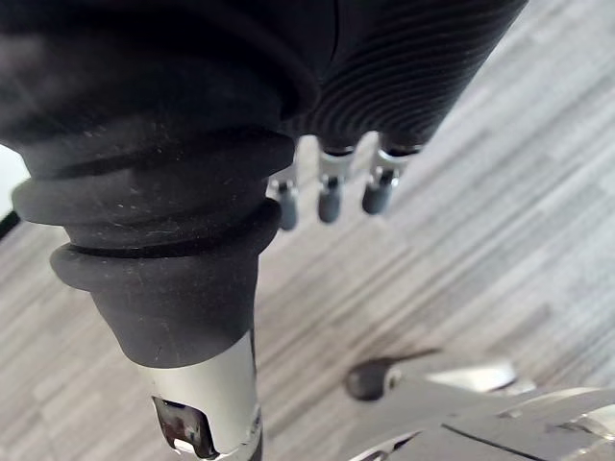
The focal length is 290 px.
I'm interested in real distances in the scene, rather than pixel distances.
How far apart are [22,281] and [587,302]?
1.304 metres

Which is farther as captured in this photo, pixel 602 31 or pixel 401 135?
pixel 602 31

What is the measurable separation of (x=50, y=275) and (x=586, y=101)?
1.318m

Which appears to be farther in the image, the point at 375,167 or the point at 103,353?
the point at 103,353

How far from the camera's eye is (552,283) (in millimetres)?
477

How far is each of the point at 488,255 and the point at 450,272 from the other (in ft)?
0.233

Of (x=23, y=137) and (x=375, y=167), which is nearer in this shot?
(x=23, y=137)

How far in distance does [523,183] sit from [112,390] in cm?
93.7

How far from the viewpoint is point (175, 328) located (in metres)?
0.073

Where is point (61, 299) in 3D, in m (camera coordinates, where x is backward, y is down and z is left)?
(-0.762, 0.150, 0.625)

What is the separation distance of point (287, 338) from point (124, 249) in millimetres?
540

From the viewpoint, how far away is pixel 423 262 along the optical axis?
0.543 meters

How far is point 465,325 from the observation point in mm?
493

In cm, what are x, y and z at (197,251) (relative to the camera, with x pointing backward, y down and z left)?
(-6.1, 0.2, 2.1)

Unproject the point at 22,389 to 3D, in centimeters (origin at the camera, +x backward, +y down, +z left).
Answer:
(-70.9, 36.6, 68.6)

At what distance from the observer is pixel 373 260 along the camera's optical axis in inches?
22.37

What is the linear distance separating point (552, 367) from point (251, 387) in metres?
0.546

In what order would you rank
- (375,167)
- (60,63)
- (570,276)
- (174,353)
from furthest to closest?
(570,276) > (375,167) > (174,353) > (60,63)

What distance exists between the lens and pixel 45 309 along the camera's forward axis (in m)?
0.766

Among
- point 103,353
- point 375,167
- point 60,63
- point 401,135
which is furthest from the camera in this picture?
point 103,353

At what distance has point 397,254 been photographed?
560 mm

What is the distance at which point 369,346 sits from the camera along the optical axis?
524 millimetres

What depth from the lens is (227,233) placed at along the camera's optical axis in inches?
2.51
